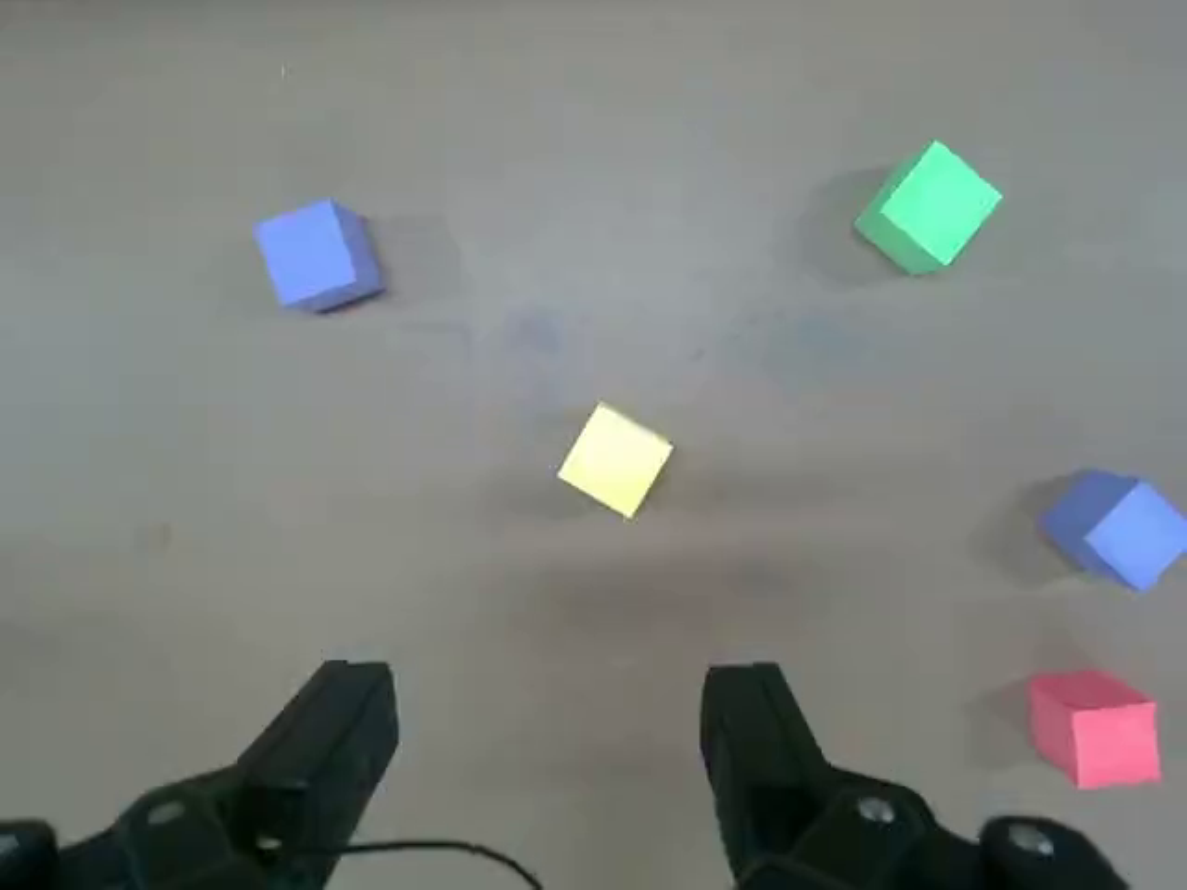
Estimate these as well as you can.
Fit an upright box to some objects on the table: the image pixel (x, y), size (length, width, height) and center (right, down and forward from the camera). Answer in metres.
- green cube: [933, 203]; [0.069, 0.068, 0.066]; [0.233, -0.168, 0.519] m
- blue cube: [319, 256]; [0.068, 0.068, 0.065]; [-0.197, -0.136, 0.537] m
- pink cube: [1098, 729]; [0.067, 0.066, 0.061]; [0.389, 0.219, 0.556] m

